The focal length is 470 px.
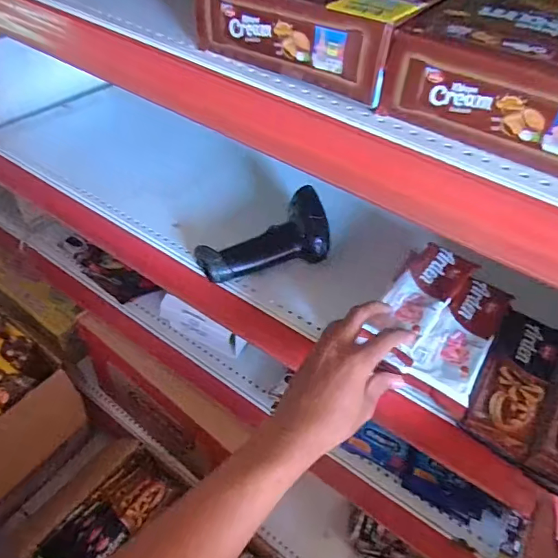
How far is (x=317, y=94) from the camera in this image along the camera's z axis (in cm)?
34.8

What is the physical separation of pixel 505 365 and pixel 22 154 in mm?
688

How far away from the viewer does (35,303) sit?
41.18 inches

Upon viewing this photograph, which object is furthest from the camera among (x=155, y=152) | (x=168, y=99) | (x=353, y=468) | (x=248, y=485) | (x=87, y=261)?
(x=87, y=261)

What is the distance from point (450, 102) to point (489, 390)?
0.280 m

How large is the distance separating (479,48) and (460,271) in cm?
27.9

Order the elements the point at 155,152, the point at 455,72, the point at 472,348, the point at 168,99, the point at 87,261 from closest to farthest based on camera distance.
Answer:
the point at 455,72, the point at 168,99, the point at 472,348, the point at 155,152, the point at 87,261

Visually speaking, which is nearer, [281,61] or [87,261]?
[281,61]

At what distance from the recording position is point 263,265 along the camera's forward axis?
1.769 feet

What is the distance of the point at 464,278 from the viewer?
515 millimetres

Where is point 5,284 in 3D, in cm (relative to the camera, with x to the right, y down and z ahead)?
(-61.2, 1.2, 105.1)

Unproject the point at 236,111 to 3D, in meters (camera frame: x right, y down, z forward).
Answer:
(-0.037, -0.144, 0.405)

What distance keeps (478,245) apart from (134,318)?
60.5 cm

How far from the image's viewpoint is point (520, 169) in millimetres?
294

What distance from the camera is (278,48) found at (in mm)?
343

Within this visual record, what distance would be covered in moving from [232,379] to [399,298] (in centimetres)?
32.0

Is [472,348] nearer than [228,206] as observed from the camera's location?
Yes

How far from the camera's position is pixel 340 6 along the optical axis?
312 millimetres

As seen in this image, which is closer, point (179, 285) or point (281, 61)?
point (281, 61)

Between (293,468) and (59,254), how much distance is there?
67.2 cm

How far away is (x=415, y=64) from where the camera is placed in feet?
0.980

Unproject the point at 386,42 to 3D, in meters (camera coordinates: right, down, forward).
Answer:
(0.068, -0.151, 0.299)

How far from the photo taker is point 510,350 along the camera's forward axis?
485mm
